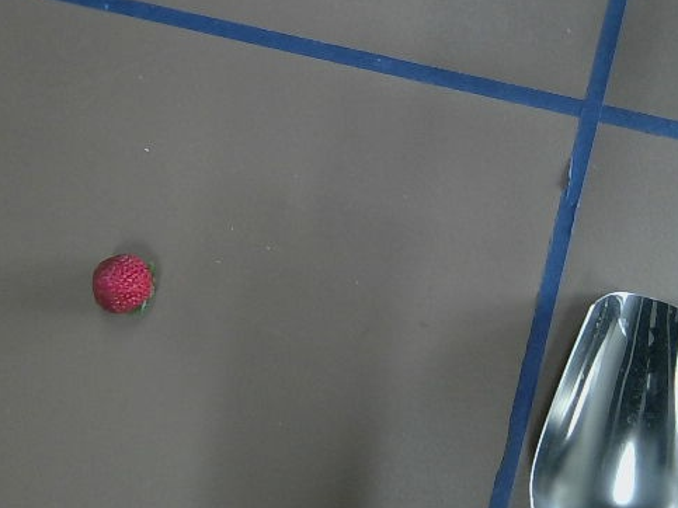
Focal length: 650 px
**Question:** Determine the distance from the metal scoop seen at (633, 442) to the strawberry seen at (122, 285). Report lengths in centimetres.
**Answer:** The 3D distance between the metal scoop seen at (633, 442) and the strawberry seen at (122, 285) comes to 27.8 centimetres.

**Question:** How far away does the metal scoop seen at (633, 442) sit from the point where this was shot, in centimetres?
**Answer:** The camera is separated from the metal scoop seen at (633, 442) by 32.5 centimetres.

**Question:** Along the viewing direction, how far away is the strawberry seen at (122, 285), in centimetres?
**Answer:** Measured from the camera, the strawberry seen at (122, 285) is 35.5 centimetres away.

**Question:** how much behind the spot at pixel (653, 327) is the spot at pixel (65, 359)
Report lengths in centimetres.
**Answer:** Depth-wise, the spot at pixel (65, 359) exceeds the spot at pixel (653, 327) by 5.0 centimetres.

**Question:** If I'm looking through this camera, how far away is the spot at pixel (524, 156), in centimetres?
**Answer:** The camera sees the spot at pixel (524, 156) at a depth of 35.5 centimetres.

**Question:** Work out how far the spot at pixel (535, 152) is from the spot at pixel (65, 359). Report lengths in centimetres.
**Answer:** The vector from the spot at pixel (535, 152) to the spot at pixel (65, 359) has a length of 29.1 centimetres.

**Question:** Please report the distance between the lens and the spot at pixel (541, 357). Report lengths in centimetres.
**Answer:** The spot at pixel (541, 357) appears at a camera distance of 35.1 centimetres.

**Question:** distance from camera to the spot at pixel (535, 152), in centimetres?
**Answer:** The spot at pixel (535, 152) has a depth from the camera of 35.4 centimetres.

